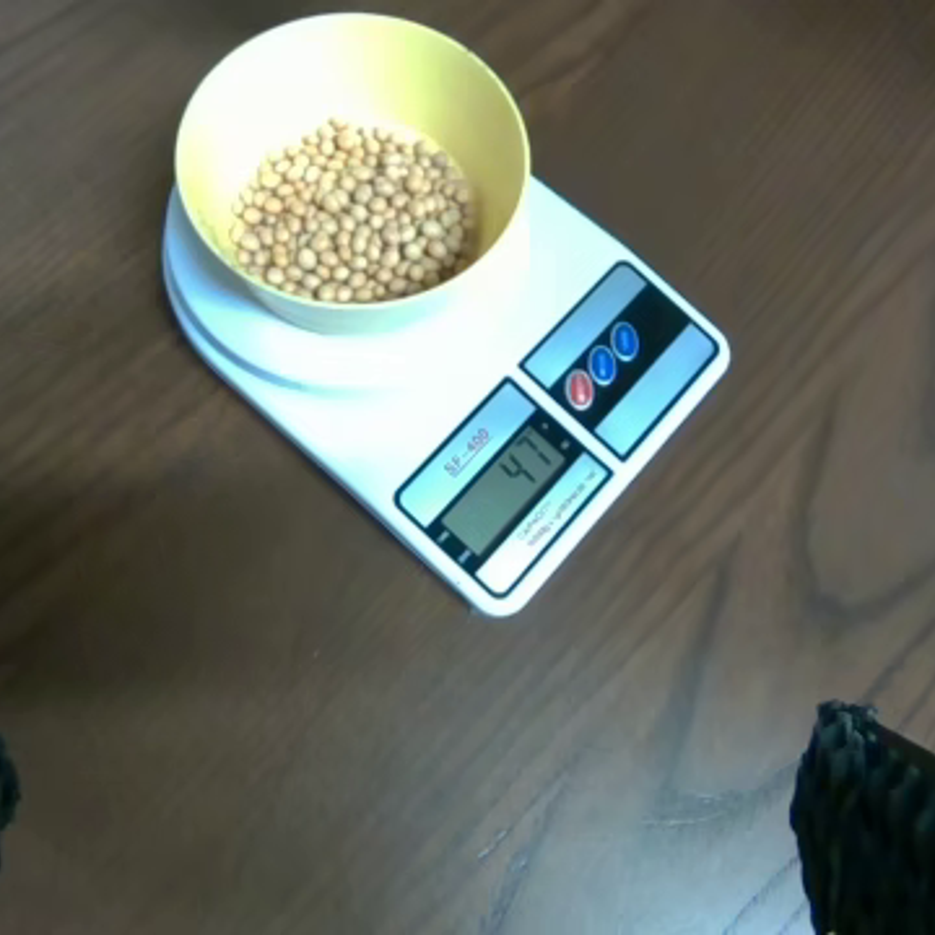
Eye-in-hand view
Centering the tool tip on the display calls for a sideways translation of 0.042 meters to the right.
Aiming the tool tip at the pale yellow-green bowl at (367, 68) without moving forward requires 0.016 meters to the left and 0.068 meters up.
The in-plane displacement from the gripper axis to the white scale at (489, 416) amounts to 0.030 meters to the right and 0.051 meters down.
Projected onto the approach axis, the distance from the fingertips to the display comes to 0.214 meters.
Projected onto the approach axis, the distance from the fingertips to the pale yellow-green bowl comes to 0.278 meters.
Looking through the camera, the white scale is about 0.320 meters away.
